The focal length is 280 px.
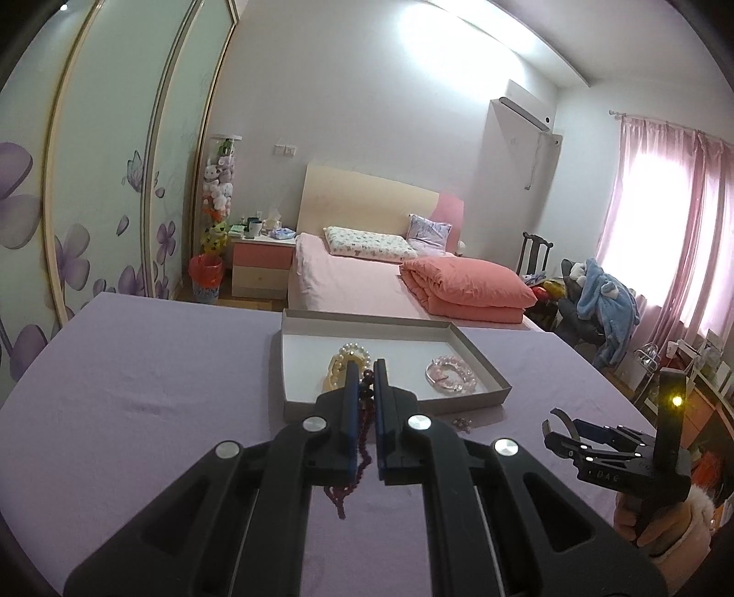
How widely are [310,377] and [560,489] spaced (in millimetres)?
346

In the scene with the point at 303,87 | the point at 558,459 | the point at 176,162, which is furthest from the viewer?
the point at 303,87

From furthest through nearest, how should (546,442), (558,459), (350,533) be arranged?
(558,459)
(546,442)
(350,533)

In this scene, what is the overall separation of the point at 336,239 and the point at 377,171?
0.76 meters

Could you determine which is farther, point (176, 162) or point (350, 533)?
point (176, 162)

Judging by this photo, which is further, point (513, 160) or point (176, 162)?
point (513, 160)

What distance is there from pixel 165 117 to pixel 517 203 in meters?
3.23

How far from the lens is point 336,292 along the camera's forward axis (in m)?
1.38

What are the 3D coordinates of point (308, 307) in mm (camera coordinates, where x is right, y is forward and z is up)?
(-261, 1254, -35)

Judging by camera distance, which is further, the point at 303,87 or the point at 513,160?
the point at 513,160

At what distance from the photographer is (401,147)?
6.991ft

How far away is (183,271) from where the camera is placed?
6.128 feet

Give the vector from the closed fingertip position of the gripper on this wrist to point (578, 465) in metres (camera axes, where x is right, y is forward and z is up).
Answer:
(0.178, 0.024, -0.105)

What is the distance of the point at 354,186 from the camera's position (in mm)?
2124

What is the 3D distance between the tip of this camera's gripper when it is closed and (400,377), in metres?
0.29

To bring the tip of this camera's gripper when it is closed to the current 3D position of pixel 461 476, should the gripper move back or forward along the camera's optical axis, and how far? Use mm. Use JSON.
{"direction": "back", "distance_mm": 76}

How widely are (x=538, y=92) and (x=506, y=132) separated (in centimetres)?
83.7

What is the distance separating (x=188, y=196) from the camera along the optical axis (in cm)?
169.8

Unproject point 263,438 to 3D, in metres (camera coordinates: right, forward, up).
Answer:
(-0.107, 0.254, -0.145)

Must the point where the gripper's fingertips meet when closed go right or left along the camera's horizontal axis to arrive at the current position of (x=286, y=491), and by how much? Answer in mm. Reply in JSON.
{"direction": "left", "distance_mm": 17}

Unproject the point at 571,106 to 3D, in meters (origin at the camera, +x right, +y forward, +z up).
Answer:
(2.405, 2.025, 2.260)

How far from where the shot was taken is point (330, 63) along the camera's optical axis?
1.65 meters

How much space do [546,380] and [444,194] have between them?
225.2cm

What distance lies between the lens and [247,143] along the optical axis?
5.850 feet

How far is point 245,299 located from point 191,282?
532 mm

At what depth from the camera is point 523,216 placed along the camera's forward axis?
2.77 meters

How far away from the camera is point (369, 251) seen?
1.93m
